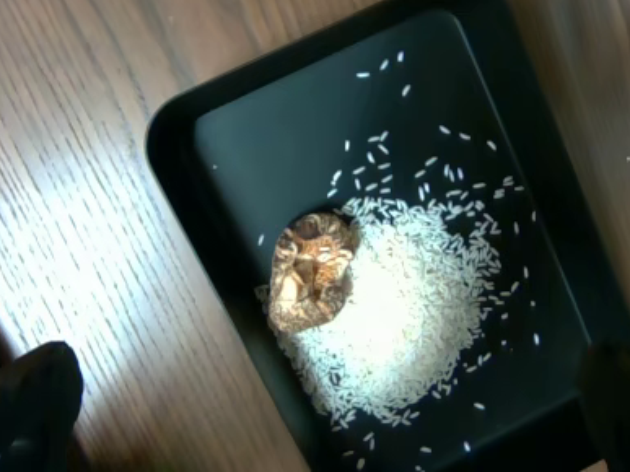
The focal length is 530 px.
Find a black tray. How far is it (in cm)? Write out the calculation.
Location: (249, 135)
Endpoints: (246, 343), (578, 189)
Span in pixels = √((578 − 246)² + (343 − 189)²) = 366 px
Real span ≈ 19.4 cm
Distance from the camera = focal length × real span ÷ span in pixels = 530 × 19.4 ÷ 366 = 28.1 cm
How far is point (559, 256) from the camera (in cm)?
31.0
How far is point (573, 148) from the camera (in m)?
0.31
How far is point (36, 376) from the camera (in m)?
0.08
